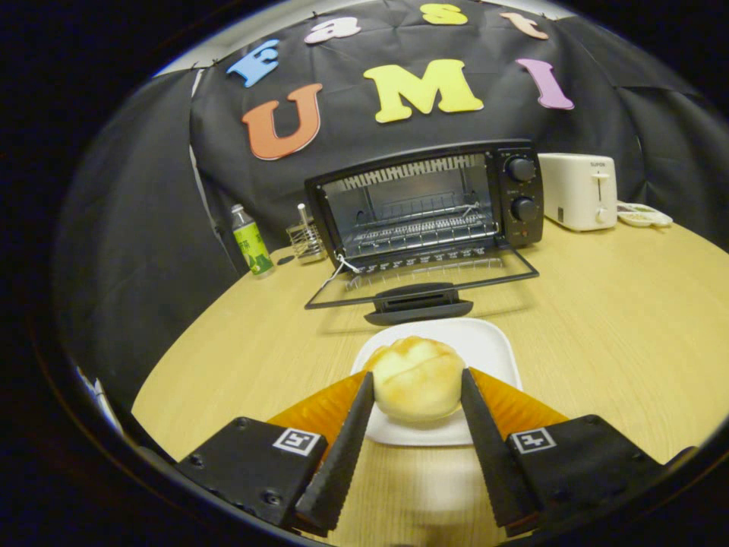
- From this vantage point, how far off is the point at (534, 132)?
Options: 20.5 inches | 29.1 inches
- 20.5 inches
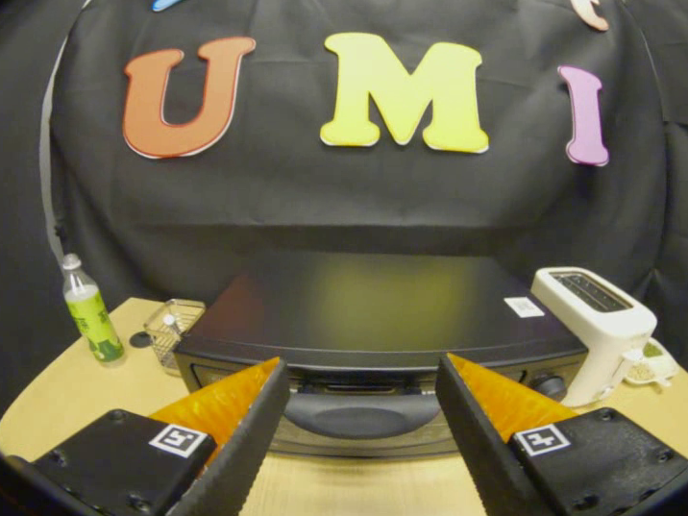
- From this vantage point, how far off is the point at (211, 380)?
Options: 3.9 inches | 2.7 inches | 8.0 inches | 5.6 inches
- 8.0 inches
